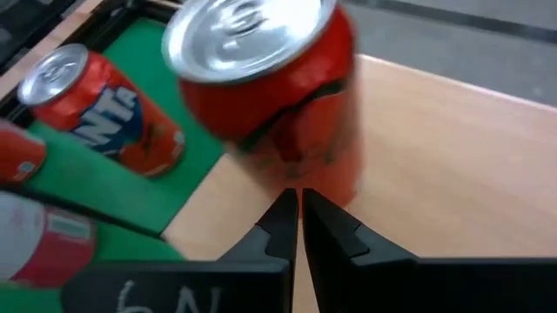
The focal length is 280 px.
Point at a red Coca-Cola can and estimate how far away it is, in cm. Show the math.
Position in the image: (47, 235)
Opposite edges: (47, 205), (47, 287)
Apparent size = 287 - 205 = 82 px
True size ≈ 6.7 cm
Distance = focal length · true size / apparent size = 280 · 6.7 / 82 = 22.9 cm
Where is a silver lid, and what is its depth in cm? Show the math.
Position in the image: (55, 73)
Opposite edges: (21, 101), (86, 48)
Apparent size = √((86 - 21)² + (101 - 48)²) = 84 px
True size ≈ 5.6 cm
Distance = focal length · true size / apparent size = 280 · 5.6 / 84 = 18.7 cm
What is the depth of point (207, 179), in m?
0.212
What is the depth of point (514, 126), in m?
0.166
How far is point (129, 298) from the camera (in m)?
0.037
